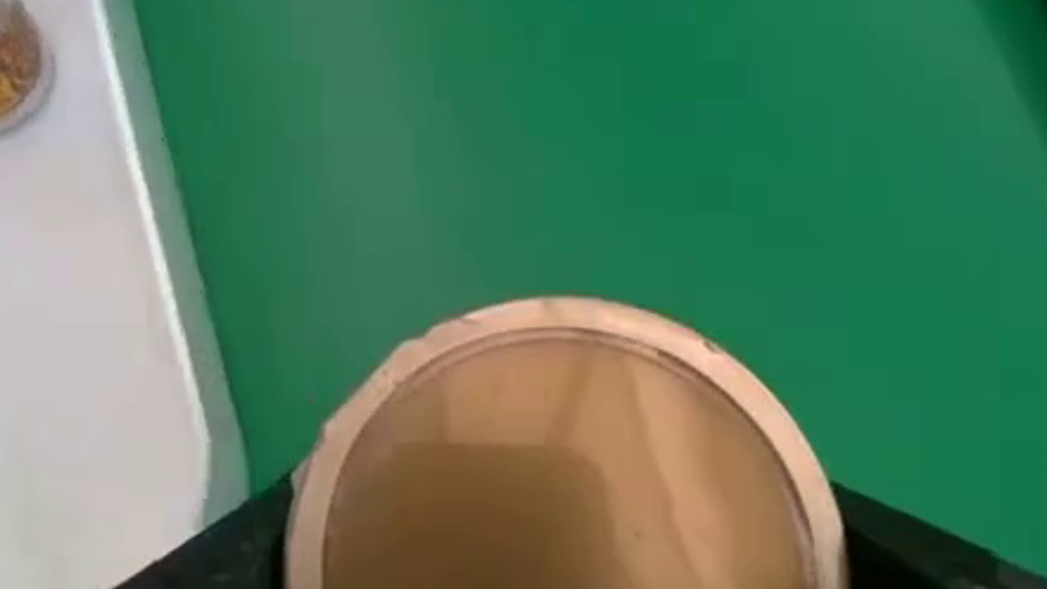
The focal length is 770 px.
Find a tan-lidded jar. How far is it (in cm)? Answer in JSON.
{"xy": [570, 573], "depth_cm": 7.8}
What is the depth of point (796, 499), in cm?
7.9
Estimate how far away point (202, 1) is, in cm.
22.3
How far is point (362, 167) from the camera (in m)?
0.215
